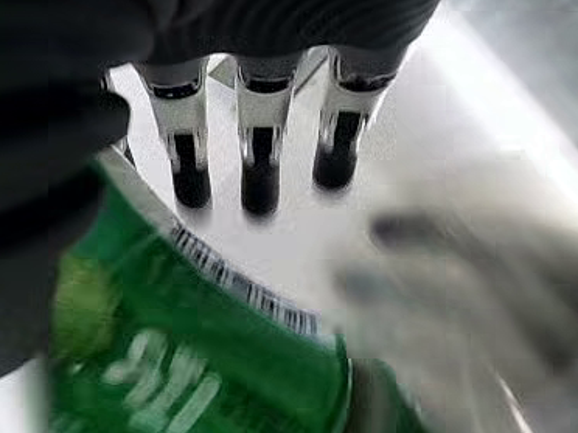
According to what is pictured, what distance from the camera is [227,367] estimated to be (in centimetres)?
9.0

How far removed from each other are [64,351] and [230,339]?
0.031 meters

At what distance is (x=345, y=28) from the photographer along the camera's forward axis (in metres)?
0.090

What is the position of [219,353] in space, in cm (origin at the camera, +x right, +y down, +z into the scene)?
(-1.3, 2.6, 9.0)

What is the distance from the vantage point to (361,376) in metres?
0.108

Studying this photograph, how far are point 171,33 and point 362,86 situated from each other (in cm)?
6.4

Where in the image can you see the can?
[218, 398]

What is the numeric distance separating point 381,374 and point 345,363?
0.056ft

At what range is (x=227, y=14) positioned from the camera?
7.9 cm

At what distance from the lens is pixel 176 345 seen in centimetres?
8.8

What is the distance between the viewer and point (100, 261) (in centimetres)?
9.0

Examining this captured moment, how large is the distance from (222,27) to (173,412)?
68 mm

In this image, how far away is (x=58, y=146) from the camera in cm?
5.1

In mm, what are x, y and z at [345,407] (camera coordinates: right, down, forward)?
(11, 39, 99)

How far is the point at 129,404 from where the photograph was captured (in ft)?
0.285

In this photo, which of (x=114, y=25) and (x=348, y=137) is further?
(x=348, y=137)

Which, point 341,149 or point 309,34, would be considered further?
point 341,149

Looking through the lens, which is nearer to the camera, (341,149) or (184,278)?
(184,278)
